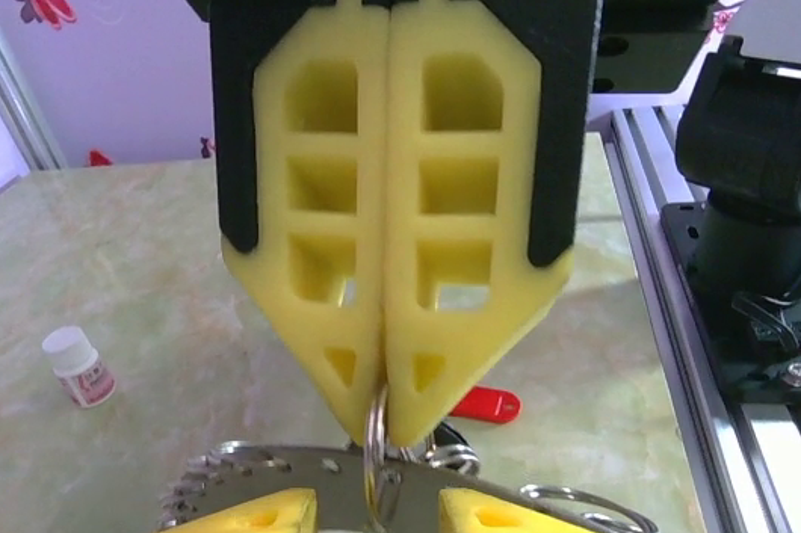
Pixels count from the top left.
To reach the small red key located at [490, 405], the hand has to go right.
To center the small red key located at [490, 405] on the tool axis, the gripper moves 0.06 m to the right and 0.15 m down.
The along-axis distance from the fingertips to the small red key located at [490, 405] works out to 0.20 m.
